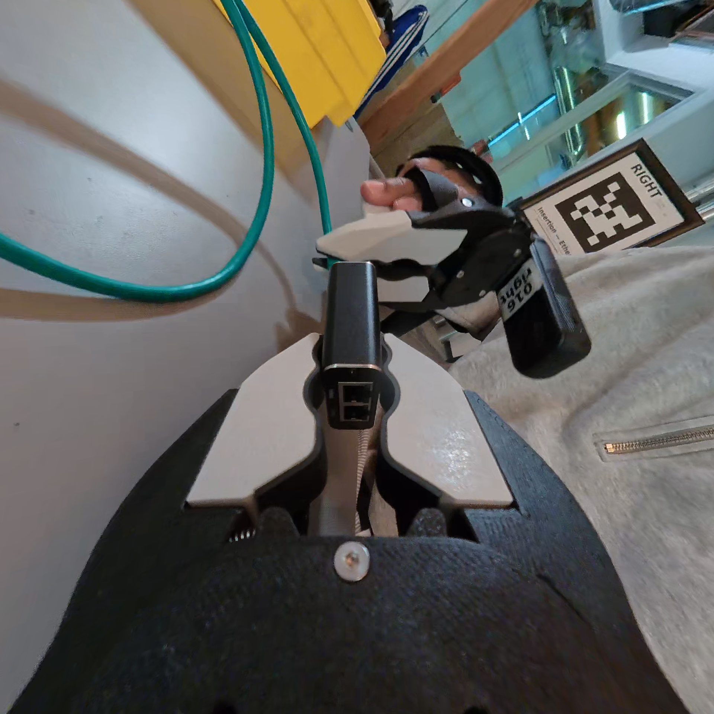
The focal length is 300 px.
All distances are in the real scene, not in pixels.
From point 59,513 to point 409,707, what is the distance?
0.09 metres

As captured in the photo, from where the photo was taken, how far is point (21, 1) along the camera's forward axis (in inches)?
4.85

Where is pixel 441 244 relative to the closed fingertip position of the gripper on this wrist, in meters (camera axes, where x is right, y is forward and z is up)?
(0.054, 0.044, 0.062)

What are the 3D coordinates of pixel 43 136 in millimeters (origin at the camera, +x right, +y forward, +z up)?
(-115, 110, 81)

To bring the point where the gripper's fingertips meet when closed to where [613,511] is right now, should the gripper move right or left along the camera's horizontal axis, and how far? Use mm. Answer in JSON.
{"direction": "right", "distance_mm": 182}

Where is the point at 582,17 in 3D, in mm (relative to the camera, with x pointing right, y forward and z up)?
(2622, 3477, 3943)

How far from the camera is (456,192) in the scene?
0.621 ft

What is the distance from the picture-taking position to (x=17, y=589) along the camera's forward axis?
6.8 cm

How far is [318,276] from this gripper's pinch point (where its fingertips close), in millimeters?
106

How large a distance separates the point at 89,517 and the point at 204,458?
4.3cm

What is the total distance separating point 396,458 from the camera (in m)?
0.07

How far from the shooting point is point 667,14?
8.558ft

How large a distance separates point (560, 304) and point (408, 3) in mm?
7052

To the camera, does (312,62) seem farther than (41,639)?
Yes

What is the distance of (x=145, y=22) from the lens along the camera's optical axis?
0.18 m

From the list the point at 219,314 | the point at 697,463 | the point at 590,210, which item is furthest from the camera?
the point at 590,210

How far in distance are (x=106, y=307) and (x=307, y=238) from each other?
0.16m

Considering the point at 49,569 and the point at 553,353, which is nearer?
the point at 49,569

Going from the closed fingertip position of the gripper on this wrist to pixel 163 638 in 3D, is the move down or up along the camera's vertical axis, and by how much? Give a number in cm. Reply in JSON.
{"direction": "down", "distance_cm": 4.9}

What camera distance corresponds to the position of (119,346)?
0.341 feet

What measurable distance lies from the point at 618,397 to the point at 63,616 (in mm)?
344

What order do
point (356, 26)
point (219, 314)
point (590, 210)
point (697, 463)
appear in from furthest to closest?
1. point (590, 210)
2. point (356, 26)
3. point (697, 463)
4. point (219, 314)

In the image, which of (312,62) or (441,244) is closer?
(441,244)

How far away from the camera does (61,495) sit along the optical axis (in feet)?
0.26

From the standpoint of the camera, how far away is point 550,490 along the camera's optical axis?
0.212 ft

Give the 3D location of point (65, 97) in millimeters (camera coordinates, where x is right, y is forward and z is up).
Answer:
(-120, 123, 106)

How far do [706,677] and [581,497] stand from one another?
3.68 inches
